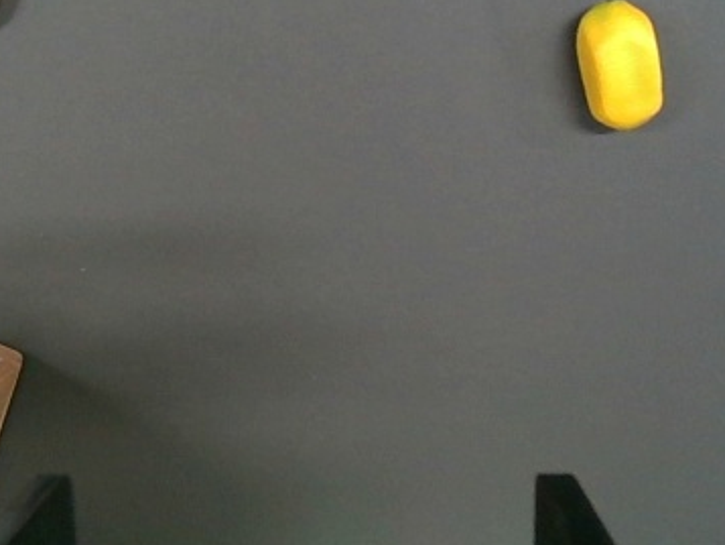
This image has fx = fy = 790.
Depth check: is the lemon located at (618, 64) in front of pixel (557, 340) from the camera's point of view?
Yes.

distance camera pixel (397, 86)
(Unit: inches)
20.5 in.

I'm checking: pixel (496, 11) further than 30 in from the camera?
No.

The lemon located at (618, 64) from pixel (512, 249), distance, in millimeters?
152 mm.

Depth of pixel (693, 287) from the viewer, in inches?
22.7 in.

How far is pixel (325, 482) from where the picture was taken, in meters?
0.637 m.

